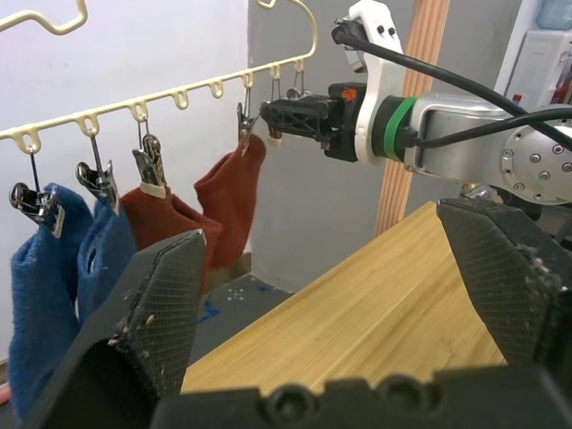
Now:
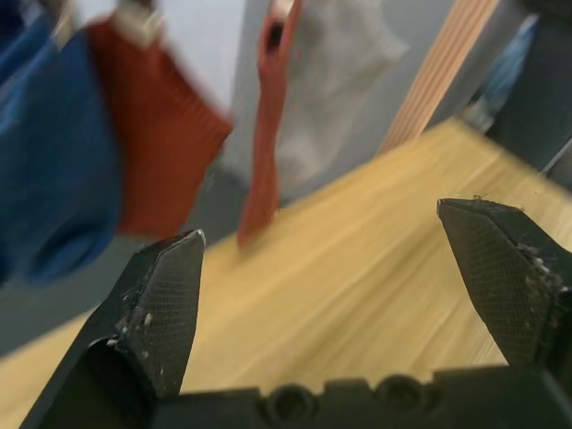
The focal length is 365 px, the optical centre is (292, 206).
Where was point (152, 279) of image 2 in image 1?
on the gripper
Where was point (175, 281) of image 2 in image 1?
on the gripper
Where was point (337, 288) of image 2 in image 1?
[320, 358]
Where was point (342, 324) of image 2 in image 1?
hidden
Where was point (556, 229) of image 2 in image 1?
hidden
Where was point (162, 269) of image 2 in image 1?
on the gripper
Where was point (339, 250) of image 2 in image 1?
[321, 326]
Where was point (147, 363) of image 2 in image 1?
on the gripper
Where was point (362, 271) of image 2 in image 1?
[342, 341]
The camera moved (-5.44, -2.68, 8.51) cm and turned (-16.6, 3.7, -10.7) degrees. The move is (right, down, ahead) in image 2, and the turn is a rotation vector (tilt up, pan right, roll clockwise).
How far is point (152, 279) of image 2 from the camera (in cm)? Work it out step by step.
Match in image 1: it moves with the camera, so can't triangulate
Estimated depth ≈ 7.3 cm
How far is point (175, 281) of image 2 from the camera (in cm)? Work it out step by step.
Match in image 1: it moves with the camera, so can't triangulate
Estimated depth ≈ 8.4 cm
